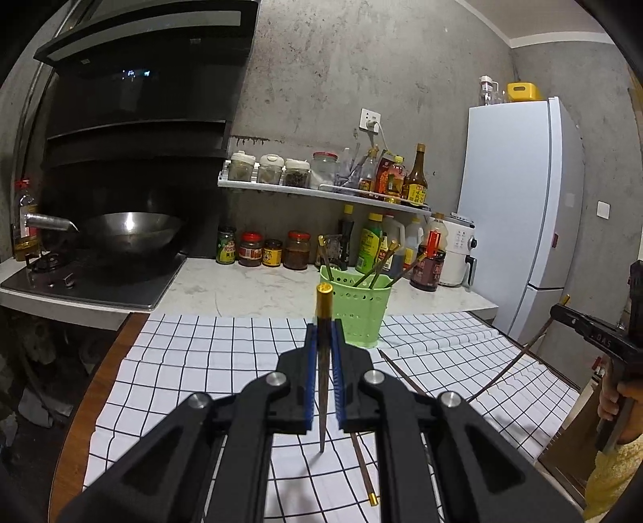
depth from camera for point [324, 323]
113 mm.
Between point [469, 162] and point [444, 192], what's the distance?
218 mm.
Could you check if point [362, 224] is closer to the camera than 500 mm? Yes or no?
No.
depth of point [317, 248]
936 mm.
